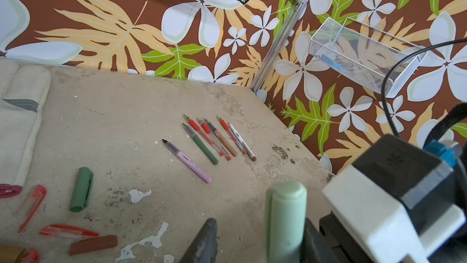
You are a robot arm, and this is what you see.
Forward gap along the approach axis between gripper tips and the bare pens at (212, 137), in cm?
34.1 cm
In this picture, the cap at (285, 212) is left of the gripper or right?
Right
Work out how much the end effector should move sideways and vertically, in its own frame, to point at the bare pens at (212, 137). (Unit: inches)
Left: 4.2 in; down: 6.5 in
